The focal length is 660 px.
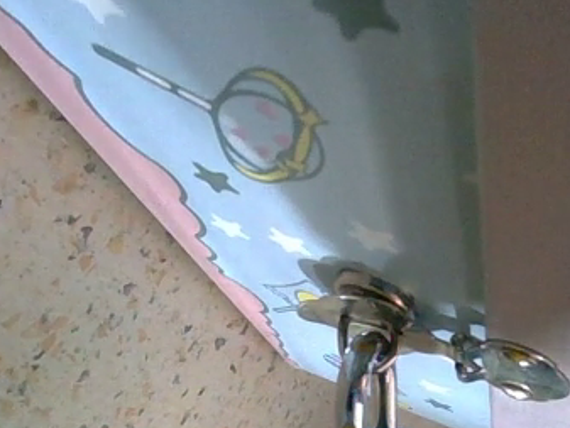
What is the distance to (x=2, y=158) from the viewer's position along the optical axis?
0.092m

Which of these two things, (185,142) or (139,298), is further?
(139,298)

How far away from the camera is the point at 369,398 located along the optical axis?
3.67 inches

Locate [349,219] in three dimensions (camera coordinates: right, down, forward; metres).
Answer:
(0.008, 0.001, 0.083)

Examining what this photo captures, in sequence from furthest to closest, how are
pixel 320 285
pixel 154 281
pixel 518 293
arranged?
pixel 154 281 → pixel 320 285 → pixel 518 293

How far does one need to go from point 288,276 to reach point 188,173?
0.091 feet

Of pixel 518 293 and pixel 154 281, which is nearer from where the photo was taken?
pixel 518 293

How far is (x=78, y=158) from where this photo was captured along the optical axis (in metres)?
0.102

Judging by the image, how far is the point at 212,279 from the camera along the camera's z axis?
0.455ft

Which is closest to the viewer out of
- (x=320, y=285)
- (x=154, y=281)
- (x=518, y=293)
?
(x=518, y=293)

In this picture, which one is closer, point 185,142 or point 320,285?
point 185,142

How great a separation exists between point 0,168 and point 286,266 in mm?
43

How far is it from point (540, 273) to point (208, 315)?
89 mm

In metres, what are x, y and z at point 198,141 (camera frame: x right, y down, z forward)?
(-0.010, -0.009, 0.083)

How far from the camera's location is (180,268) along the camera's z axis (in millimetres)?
132

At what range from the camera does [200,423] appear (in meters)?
0.155

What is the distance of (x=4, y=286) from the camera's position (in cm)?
9.7

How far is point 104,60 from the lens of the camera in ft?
0.250

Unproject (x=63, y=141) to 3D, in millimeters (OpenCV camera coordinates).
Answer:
(-32, -10, 99)

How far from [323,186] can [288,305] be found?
0.162 feet

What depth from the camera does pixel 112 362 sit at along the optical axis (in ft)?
0.400

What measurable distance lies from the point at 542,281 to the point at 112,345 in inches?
3.13

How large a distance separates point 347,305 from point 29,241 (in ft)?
0.157
